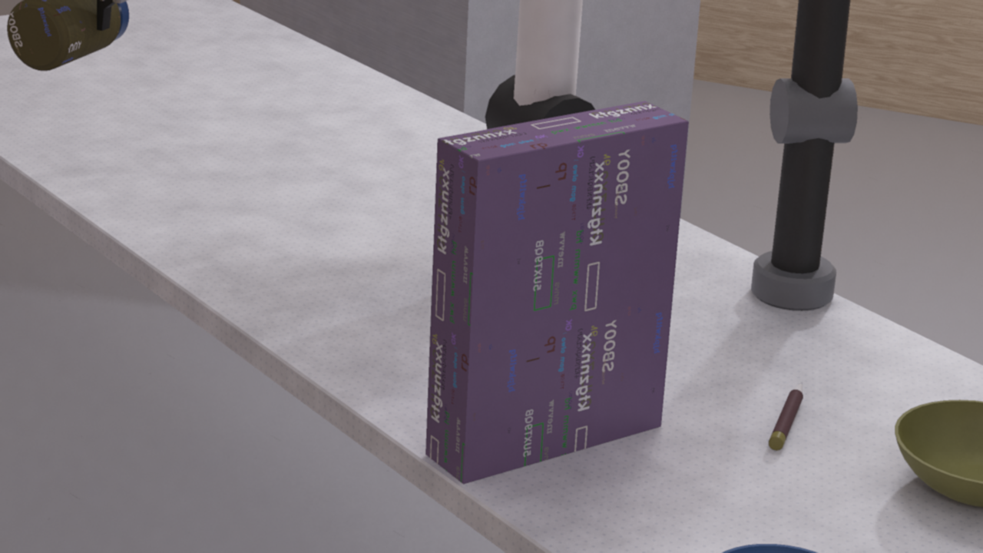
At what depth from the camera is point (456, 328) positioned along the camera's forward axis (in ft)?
5.262

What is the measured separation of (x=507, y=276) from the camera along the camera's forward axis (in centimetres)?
158.8

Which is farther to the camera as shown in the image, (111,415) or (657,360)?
(111,415)

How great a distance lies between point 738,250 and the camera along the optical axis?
2138 mm

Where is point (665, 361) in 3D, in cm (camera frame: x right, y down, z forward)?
(15.1, 7.4, 172.7)

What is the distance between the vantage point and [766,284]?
6.558 feet

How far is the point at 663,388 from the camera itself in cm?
173.7

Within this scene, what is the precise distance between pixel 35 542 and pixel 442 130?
0.831 m

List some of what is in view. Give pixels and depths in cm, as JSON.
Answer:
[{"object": "jar", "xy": [61, 31], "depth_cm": 162.7}, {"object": "box", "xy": [551, 286], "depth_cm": 161.9}]

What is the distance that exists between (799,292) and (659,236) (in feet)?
1.191

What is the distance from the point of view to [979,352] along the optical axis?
343.2 centimetres

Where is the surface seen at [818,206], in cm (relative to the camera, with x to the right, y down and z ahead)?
(32.5, -6.9, 197.3)

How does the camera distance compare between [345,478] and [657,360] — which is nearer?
[657,360]

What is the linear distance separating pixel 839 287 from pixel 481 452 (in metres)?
2.130

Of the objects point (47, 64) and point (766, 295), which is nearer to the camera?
point (47, 64)

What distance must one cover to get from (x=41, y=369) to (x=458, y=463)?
1712mm

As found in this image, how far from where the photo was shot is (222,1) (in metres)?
2.930

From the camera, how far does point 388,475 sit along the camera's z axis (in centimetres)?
294.0
